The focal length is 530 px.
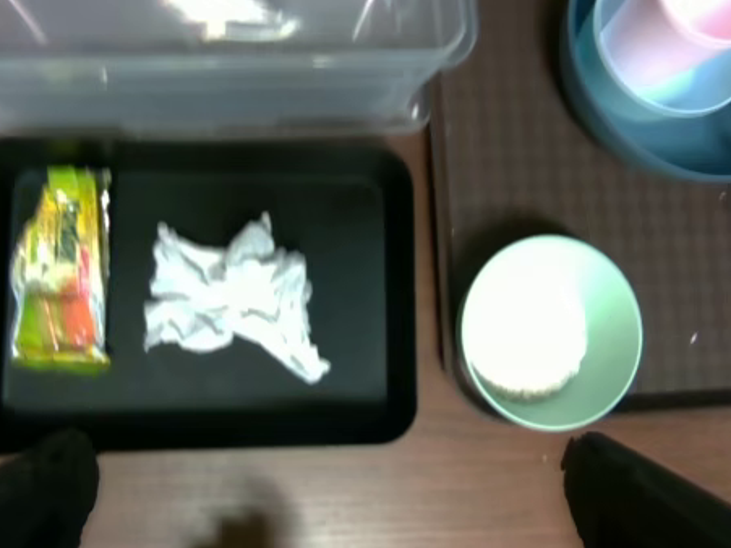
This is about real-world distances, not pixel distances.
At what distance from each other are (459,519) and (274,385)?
6.17 inches

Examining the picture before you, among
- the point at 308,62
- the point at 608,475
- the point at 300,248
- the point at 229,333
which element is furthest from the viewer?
the point at 300,248

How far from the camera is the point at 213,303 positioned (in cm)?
32.6

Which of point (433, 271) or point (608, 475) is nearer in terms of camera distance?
point (608, 475)

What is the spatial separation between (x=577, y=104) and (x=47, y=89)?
0.34 m

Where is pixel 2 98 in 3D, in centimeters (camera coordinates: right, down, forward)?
(-20.3, -9.8, 27.8)

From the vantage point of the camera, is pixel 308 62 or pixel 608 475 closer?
pixel 608 475

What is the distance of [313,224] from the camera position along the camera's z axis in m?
0.36

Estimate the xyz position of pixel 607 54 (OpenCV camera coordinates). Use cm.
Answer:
(16.3, -15.0, 36.8)

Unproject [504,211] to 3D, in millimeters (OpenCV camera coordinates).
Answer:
(100, -45, 388)

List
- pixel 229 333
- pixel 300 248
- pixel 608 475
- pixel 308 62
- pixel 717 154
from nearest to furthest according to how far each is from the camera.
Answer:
pixel 608 475
pixel 308 62
pixel 229 333
pixel 300 248
pixel 717 154

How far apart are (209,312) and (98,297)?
2.84 inches

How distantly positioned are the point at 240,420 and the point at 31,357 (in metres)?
0.13

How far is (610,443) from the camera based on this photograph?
0.286ft

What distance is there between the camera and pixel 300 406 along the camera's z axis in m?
0.35

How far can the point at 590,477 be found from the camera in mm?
90

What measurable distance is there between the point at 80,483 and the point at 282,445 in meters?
0.26

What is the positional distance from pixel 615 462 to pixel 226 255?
281 millimetres

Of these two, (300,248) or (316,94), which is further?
(300,248)

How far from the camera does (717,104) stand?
0.37 m

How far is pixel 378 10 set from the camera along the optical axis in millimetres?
382

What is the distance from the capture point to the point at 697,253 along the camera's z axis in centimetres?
41.2

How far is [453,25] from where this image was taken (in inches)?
11.43
